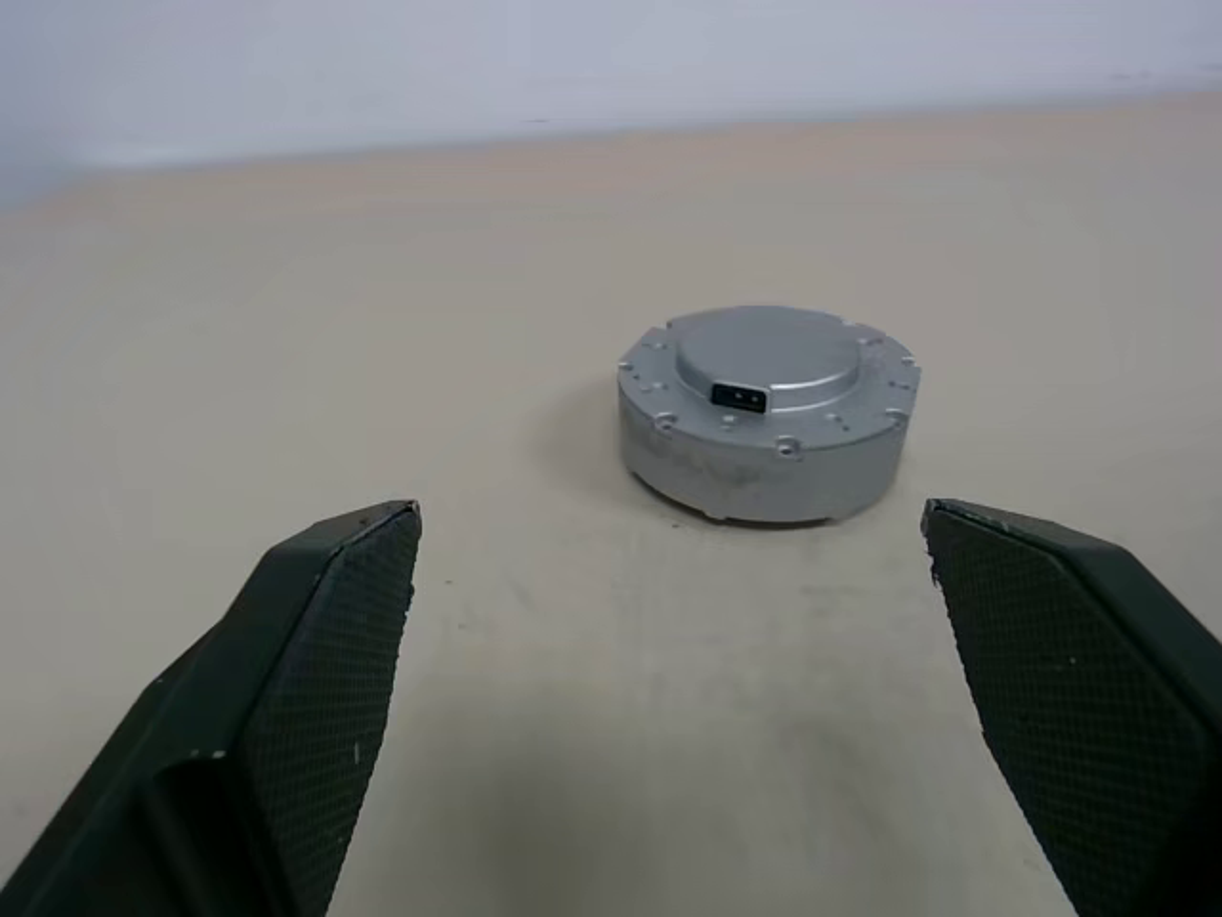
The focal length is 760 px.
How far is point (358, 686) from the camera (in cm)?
7.6
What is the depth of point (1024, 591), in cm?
7.9
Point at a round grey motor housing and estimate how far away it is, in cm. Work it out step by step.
Pixel: (760, 411)
Endpoints: (621, 414), (911, 414)
Apparent size = 911 - 621 = 290 px
Physical size ≈ 7.9 cm
Distance = focal length × physical size / apparent size = 760 × 7.9 / 290 = 20.7 cm
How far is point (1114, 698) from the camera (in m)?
0.065
